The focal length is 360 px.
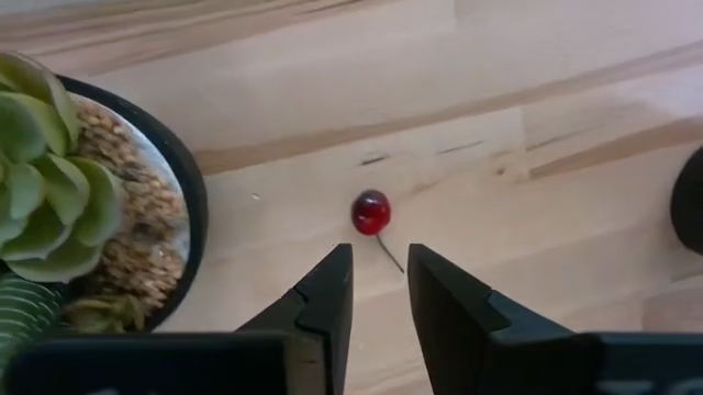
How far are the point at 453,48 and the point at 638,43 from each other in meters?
0.110

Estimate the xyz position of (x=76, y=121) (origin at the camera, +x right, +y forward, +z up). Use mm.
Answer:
(-82, 104, 23)

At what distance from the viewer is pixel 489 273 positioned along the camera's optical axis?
0.215 metres

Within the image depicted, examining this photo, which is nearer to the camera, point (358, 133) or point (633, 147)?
point (358, 133)

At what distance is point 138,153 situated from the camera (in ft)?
0.392

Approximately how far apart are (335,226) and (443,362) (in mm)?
124

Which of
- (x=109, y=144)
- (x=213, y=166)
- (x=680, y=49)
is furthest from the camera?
(x=680, y=49)

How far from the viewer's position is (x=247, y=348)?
3.4cm

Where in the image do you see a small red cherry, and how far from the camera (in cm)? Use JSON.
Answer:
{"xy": [369, 212], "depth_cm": 18.1}

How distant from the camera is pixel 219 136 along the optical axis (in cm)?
17.9

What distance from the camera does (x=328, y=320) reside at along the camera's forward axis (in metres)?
0.062

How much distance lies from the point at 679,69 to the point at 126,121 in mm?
283

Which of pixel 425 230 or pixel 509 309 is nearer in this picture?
pixel 509 309

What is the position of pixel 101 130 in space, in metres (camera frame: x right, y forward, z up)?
(-0.083, 0.115, 0.023)

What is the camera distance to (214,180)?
18.2cm

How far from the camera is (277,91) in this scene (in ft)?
0.586

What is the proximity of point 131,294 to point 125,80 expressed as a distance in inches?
4.05

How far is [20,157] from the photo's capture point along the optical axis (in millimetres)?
96
